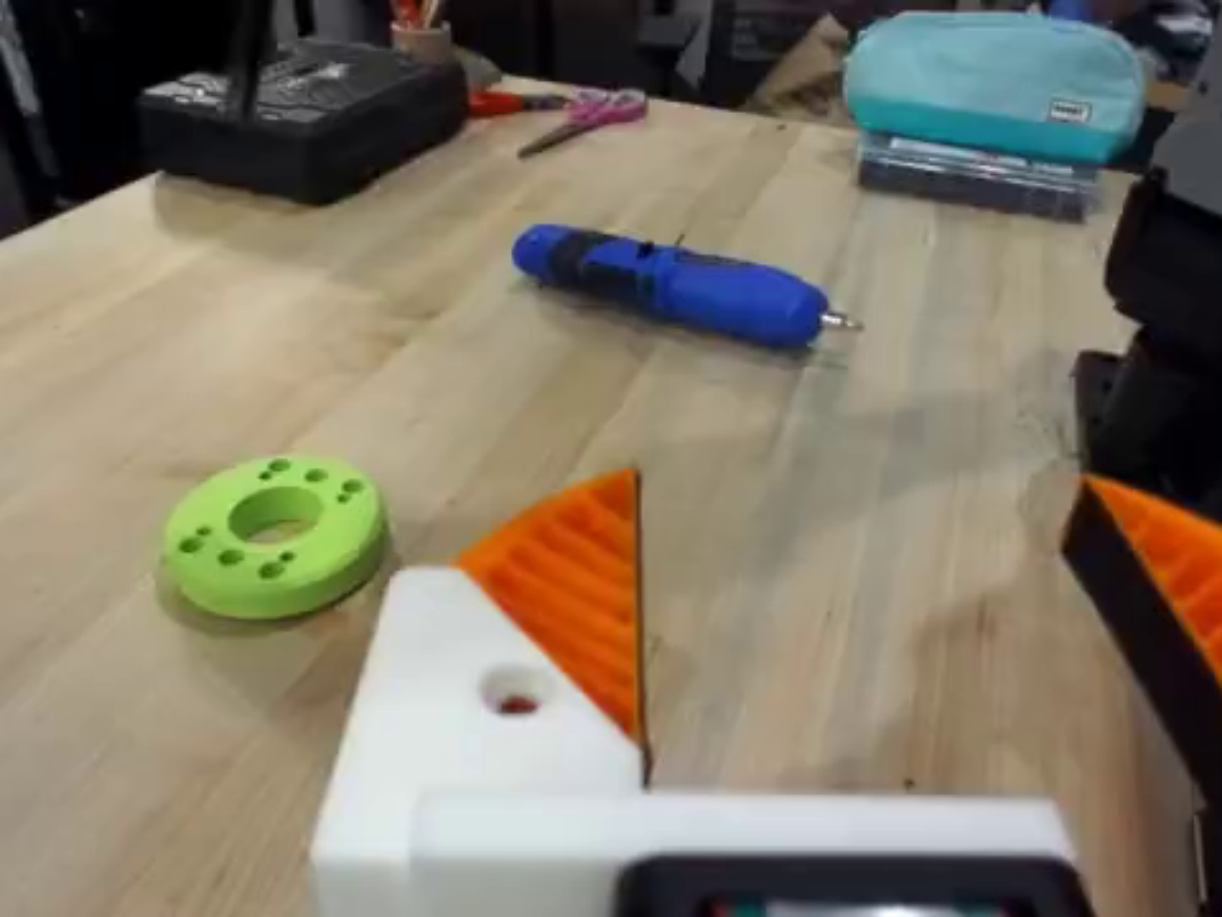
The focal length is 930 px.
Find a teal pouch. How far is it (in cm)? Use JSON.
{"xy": [1019, 85], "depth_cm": 73.2}
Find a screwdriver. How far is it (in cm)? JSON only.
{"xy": [731, 296], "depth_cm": 54.8}
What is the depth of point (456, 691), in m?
0.13
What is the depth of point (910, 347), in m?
0.58
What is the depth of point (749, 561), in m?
0.42
